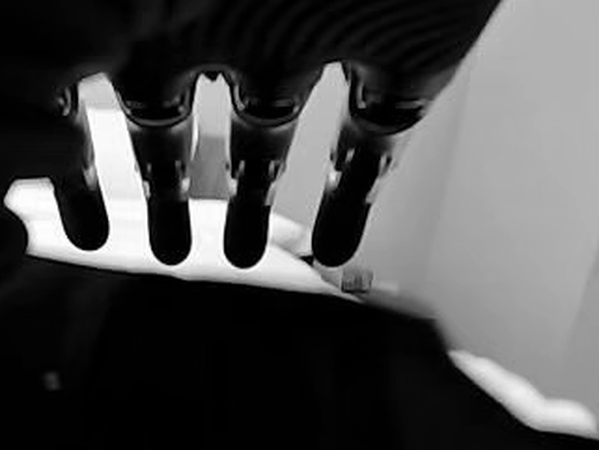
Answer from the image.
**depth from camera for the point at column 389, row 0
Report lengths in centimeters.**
8.8 centimetres

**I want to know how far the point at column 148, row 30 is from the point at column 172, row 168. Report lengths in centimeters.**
9.3 centimetres

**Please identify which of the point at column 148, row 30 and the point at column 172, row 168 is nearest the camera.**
the point at column 148, row 30

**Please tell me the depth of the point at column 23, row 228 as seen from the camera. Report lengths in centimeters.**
7.5 centimetres

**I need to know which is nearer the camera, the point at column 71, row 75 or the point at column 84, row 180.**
the point at column 71, row 75

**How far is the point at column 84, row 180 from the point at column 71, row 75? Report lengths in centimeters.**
10.4 centimetres

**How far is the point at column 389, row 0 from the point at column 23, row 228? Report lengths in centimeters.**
5.7 centimetres

